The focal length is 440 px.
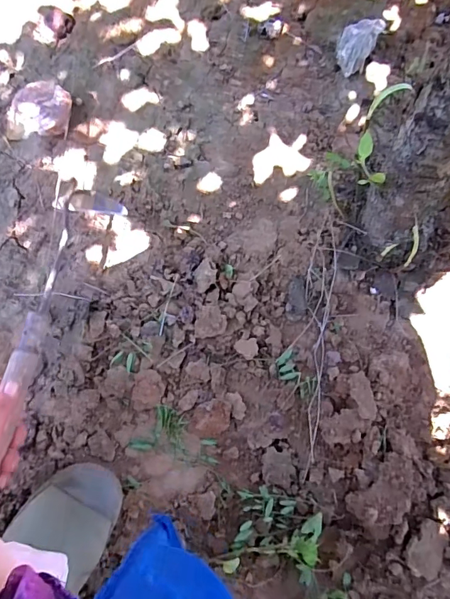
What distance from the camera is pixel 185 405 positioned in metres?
0.534

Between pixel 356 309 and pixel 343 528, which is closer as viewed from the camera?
pixel 343 528

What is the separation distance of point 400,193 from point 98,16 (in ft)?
1.813

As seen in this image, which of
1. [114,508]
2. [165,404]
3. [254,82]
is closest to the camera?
[114,508]

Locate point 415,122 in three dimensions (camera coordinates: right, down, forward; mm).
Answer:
(172, -159, 396)

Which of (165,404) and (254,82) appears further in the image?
(254,82)

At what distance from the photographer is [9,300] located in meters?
0.574

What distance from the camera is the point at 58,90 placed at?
60.7 cm

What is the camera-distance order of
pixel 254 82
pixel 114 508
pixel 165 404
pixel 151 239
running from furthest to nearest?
1. pixel 254 82
2. pixel 151 239
3. pixel 165 404
4. pixel 114 508

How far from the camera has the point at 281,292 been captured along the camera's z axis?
573 millimetres

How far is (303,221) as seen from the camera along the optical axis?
591mm

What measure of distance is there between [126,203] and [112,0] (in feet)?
1.180

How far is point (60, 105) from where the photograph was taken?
601 mm

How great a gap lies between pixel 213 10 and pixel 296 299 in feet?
1.567

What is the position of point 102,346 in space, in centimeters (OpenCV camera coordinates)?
(-15.2, 5.8, 54.3)

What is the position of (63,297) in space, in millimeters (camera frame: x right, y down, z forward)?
(-208, -2, 565)

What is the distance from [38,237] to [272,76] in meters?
0.415

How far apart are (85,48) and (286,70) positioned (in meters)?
0.309

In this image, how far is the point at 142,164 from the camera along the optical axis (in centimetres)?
62.5

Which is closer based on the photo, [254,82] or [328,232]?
[328,232]

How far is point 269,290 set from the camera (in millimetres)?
575

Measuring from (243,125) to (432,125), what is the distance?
315mm

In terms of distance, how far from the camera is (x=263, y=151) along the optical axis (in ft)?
2.061
